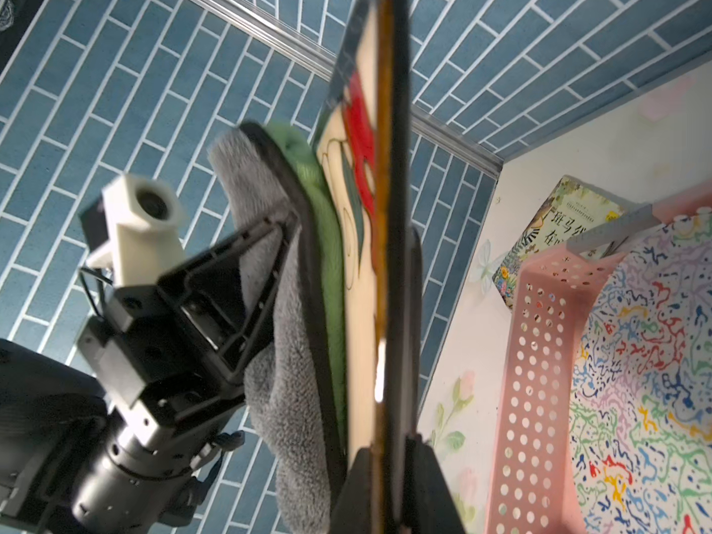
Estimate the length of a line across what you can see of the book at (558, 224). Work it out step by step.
Physical size: about 19.9 cm
Opposite edges: (493, 281), (598, 191)
Size in the image = sqrt((598 - 493)^2 + (281 - 191)^2) = 138 px
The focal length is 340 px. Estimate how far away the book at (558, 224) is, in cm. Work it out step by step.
Distance = focal length * physical size / size in the image = 340 * 19.9 / 138 = 49.0 cm
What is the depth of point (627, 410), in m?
0.26
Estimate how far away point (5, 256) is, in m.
0.50
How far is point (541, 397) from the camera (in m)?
0.35
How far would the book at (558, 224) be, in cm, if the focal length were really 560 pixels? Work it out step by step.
Distance = focal length * physical size / size in the image = 560 * 19.9 / 138 = 80.8 cm
